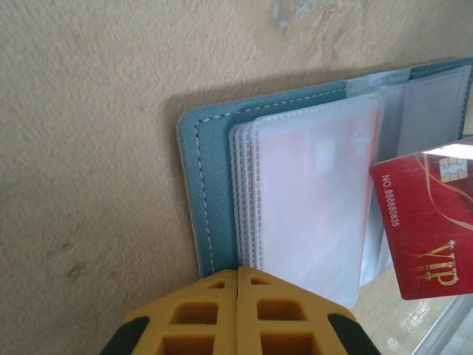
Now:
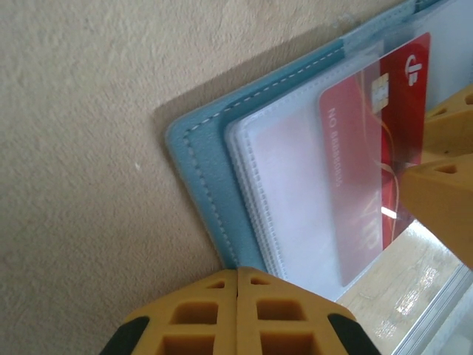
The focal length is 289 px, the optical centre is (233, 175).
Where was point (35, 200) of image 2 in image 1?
[176, 204]
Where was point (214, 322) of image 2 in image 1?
on the gripper
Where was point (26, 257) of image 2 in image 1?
[163, 246]
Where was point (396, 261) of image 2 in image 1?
hidden
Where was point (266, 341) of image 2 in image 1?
on the gripper
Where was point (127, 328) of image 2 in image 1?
on the gripper
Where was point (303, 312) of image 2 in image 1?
on the gripper
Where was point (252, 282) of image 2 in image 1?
on the gripper
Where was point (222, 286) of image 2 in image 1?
on the gripper
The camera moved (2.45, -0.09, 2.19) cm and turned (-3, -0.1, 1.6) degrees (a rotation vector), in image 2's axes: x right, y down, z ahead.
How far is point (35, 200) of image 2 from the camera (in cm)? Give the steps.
Same point in image 1: (176, 204)
Lens distortion: small
Corrected for the turn = (176, 204) rotated by (3, 0.1, -1.6) degrees = (177, 190)
Parallax in x = 177 - 35 = 142 px
Pixels from centre = 177 - 233 = -56 px
Depth = (focal length × move right - pixels from centre × move ahead) / parallax = (289 × 2.45 - (-56) × 2.19) / 142 = (708.05 - (-122.64)) / 142 = 830.69 / 142 = 5.8 cm
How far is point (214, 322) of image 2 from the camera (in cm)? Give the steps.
Same point in image 1: it moves with the camera, so can't triangulate
Depth ≈ 7.3 cm
